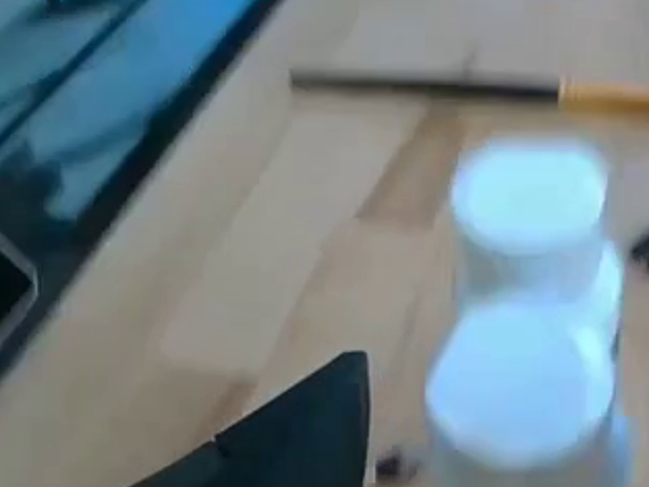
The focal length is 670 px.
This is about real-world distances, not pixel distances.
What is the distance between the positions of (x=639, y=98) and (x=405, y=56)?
0.380 ft

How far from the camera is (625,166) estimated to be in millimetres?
237

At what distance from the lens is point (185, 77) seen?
362mm

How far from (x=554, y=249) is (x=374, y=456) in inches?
4.35

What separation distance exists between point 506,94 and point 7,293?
0.202 m

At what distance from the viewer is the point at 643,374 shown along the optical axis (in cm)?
18.2

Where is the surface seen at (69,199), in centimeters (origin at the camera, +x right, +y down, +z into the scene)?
(-9.9, -1.7, 29.8)

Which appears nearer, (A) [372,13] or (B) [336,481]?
(B) [336,481]

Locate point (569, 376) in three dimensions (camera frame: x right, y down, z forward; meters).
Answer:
(0.033, 0.018, 0.086)

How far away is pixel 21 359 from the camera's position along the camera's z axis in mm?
262

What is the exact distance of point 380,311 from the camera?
22.7 centimetres

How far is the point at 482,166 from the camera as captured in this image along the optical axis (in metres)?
0.116

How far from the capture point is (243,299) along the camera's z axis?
0.249 m

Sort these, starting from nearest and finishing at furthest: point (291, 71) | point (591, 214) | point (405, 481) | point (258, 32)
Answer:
point (591, 214) → point (405, 481) → point (291, 71) → point (258, 32)

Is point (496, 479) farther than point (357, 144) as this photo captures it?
No

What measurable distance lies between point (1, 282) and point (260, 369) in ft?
0.314

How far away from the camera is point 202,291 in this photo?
25.8cm

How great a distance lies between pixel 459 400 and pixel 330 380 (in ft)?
0.058

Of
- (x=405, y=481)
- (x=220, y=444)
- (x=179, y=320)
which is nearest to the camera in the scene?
(x=220, y=444)

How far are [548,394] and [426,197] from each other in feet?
0.578

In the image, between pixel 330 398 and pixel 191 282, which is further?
pixel 191 282

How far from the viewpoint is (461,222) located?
111 millimetres

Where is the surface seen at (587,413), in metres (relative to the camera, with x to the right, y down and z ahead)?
(0.034, 0.022, 0.082)
